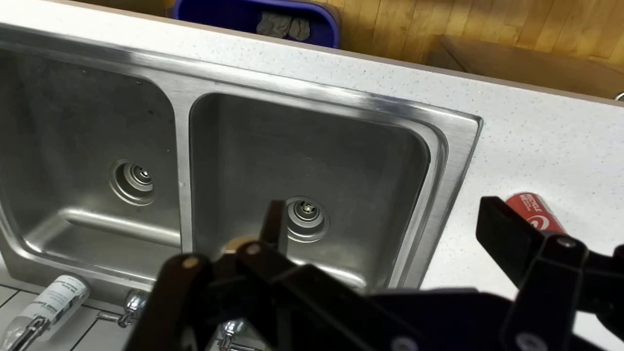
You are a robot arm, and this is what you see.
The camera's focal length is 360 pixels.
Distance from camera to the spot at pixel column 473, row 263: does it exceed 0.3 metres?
yes
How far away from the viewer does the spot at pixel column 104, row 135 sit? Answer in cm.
approx. 73.0 centimetres
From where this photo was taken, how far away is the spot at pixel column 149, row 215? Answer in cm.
approx. 80.9 centimetres
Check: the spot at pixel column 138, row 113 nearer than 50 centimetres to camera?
no
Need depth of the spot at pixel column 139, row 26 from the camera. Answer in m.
approx. 0.486 metres
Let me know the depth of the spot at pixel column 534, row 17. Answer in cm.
approx. 119.3 centimetres
